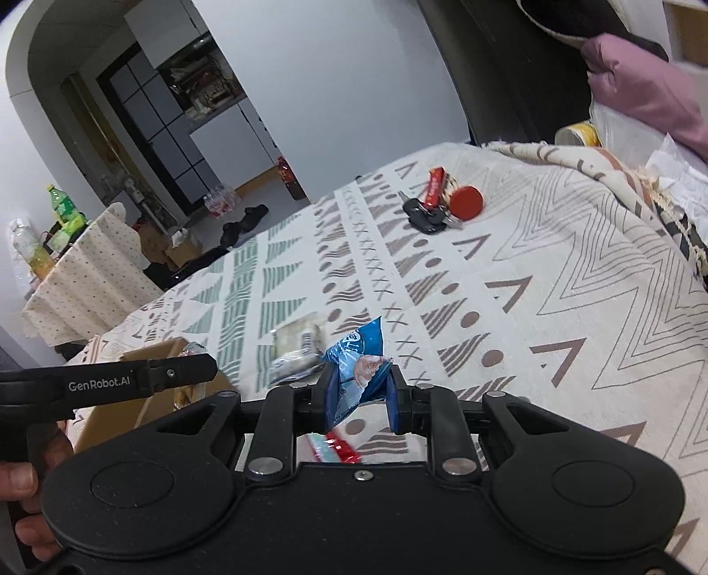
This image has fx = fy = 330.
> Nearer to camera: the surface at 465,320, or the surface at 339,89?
surface at 465,320
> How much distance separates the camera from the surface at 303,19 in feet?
3.4
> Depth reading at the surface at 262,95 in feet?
4.0
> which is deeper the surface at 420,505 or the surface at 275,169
surface at 275,169
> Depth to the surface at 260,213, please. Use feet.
6.7
